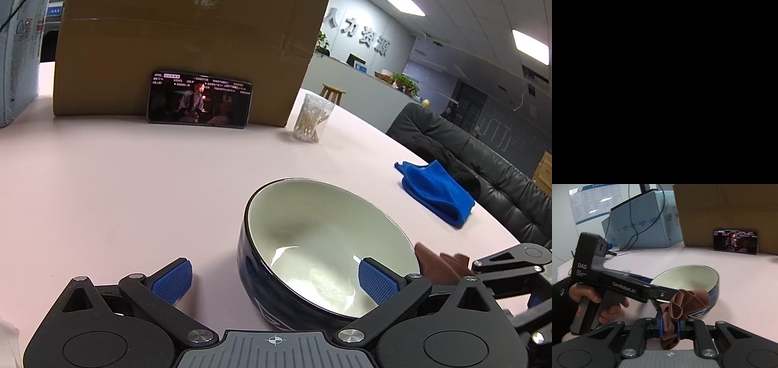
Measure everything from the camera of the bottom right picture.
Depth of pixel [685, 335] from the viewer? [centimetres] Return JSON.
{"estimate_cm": 9.0}
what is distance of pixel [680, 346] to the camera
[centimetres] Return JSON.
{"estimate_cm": 15.9}
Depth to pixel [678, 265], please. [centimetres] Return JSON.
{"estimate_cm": 43.4}
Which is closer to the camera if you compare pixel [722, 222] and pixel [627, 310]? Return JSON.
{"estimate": "pixel [627, 310]"}
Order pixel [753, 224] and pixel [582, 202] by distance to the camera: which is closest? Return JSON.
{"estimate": "pixel [753, 224]"}
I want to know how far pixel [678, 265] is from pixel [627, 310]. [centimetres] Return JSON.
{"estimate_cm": 23.0}
